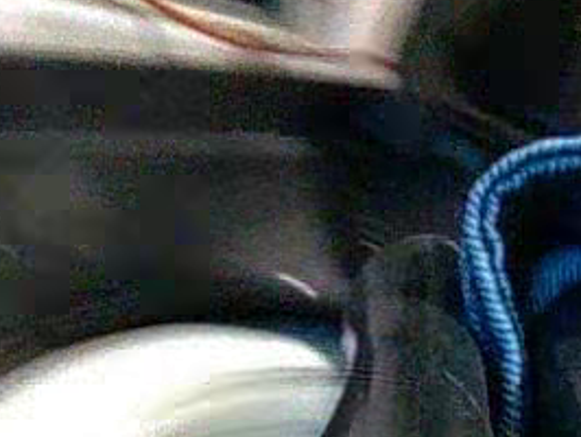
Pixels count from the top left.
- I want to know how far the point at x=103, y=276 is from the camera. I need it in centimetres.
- 42.8 cm
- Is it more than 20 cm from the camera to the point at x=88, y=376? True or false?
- true
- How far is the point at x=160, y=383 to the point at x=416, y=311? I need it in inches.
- 14.4 in
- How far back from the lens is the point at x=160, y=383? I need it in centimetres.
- 42.3 cm
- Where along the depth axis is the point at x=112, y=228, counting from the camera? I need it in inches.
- 17.7 in
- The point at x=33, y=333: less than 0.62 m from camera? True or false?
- true
